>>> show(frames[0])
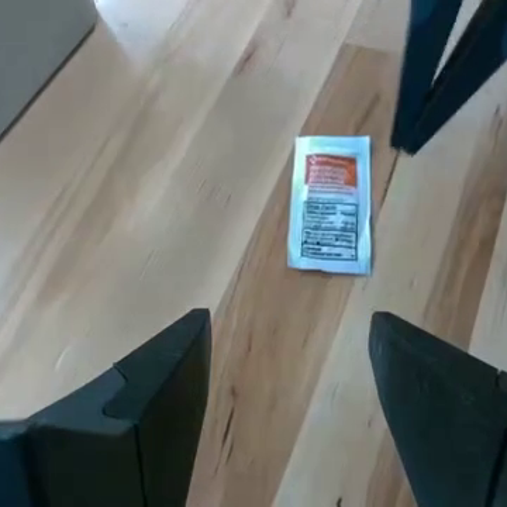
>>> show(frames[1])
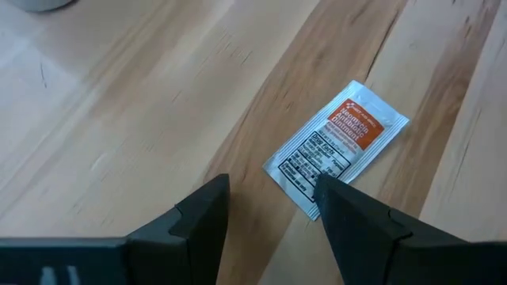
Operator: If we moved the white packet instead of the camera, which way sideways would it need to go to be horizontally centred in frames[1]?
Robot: left
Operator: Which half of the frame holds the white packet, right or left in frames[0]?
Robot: right
